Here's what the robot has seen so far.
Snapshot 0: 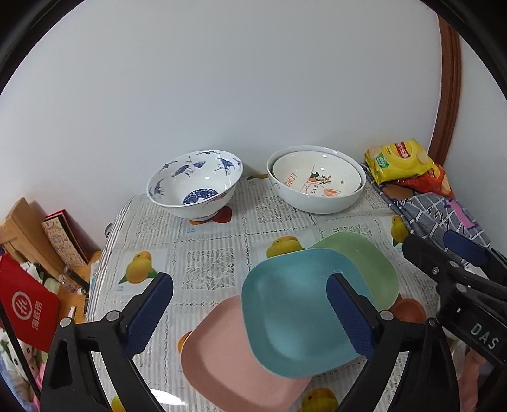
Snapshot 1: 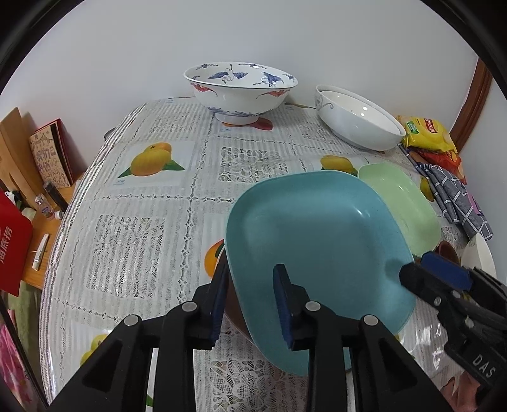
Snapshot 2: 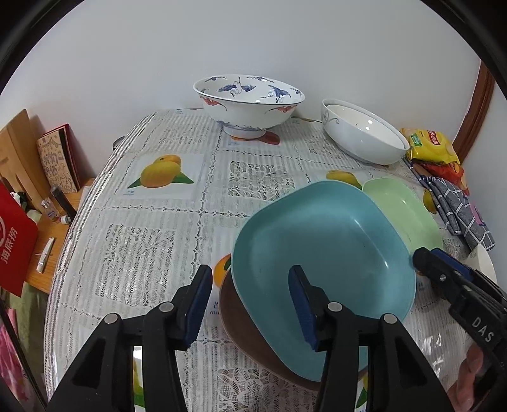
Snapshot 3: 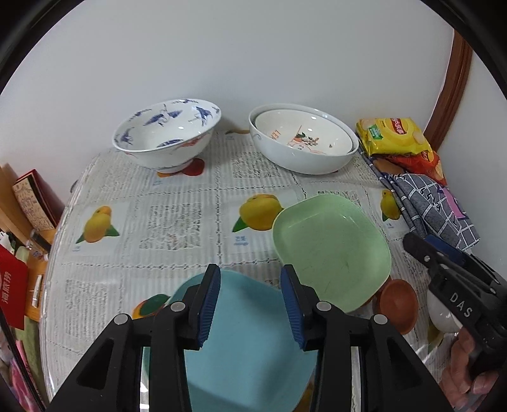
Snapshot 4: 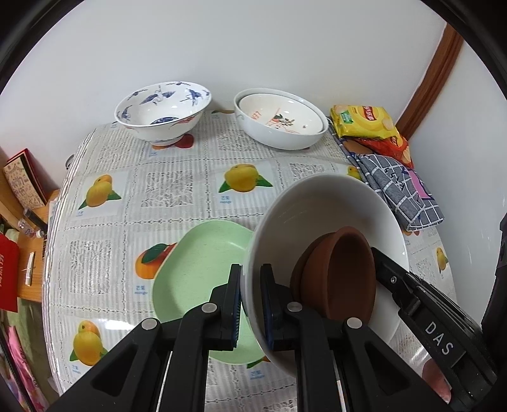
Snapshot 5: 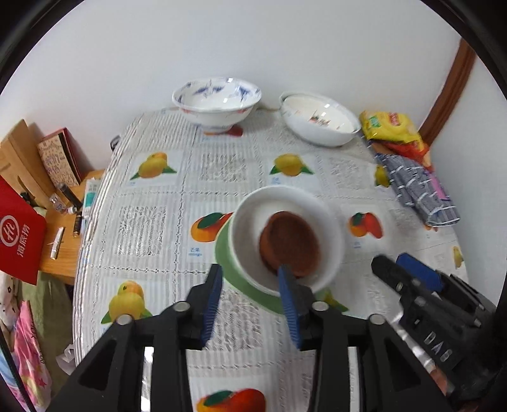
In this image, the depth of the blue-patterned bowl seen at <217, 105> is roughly 401 mm.
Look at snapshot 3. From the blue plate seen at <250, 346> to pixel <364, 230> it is 205 mm.
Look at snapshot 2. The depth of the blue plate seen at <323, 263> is 148 mm.
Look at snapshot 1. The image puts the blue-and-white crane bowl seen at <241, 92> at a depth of 203 mm.
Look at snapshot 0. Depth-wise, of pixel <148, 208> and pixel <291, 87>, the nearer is pixel <291, 87>.
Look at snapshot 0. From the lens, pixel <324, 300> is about 203 mm away.
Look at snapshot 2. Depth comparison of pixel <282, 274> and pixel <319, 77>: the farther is pixel <319, 77>.
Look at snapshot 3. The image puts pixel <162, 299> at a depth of 185 mm.
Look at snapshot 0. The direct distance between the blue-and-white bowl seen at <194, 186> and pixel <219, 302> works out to 257 mm.
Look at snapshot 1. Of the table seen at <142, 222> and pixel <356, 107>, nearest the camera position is the table seen at <142, 222>.
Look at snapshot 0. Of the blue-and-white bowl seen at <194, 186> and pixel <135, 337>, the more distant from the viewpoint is the blue-and-white bowl seen at <194, 186>.
